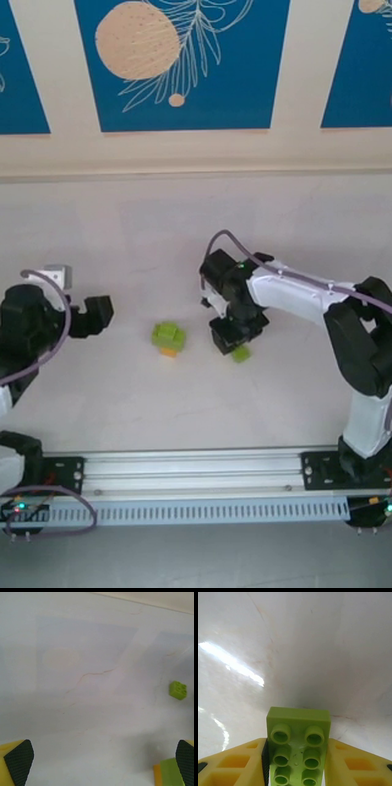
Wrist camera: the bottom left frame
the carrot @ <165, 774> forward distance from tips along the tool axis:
2.6 inches
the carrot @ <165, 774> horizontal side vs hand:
right
